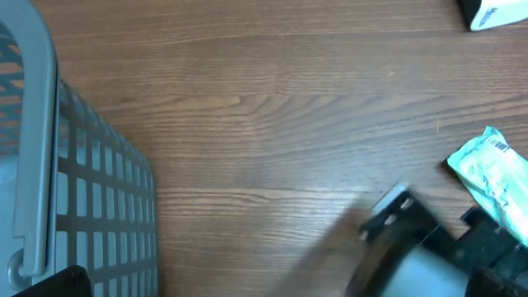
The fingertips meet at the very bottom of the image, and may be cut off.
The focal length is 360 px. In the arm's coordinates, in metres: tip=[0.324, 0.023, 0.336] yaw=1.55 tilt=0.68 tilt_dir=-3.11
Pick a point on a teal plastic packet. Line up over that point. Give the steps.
Teal plastic packet: pixel (513, 192)
Where the gripper would land: (283, 251)
Gap right in the image: about 0.260 m
Gap up in the image: about 0.067 m
Image right, in the arm's axes = (cos(yaw), sin(yaw)) = (cos(1.55), sin(1.55)) = (0.021, 1.000)
Image up, in the arm's axes = (-sin(yaw), cos(yaw)) = (-1.000, 0.021)
Move = gap right * image right + gap up * image up = 0.260 * (0.021, 1.000) + 0.067 * (-1.000, 0.021) = (-0.062, 0.261) m
Goal = tip + move = (0.324, 0.023) + (-0.062, 0.261) = (0.262, 0.284) m
Distance to move = sqrt((-0.062)^2 + 0.261^2) = 0.268 m
Already lined up (within 0.02 m)? 0.268 >= 0.02, so no
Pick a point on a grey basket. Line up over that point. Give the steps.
Grey basket: pixel (37, 200)
Where the gripper would land: (283, 251)
Gap right in the image: about -0.114 m
Gap up in the image: about 0.030 m
Image right, in the arm's axes = (cos(yaw), sin(yaw)) = (cos(1.55), sin(1.55)) = (0.021, 1.000)
Image up, in the arm's axes = (-sin(yaw), cos(yaw)) = (-1.000, 0.021)
Move = gap right * image right + gap up * image up = -0.114 * (0.021, 1.000) + 0.030 * (-1.000, 0.021) = (-0.032, -0.113) m
Goal = tip + move = (0.324, 0.023) + (-0.032, -0.113) = (0.292, -0.090) m
Distance to move = sqrt((-0.032)^2 + (-0.113)^2) = 0.117 m
Already lined up (within 0.02 m)? 0.117 >= 0.02, so no
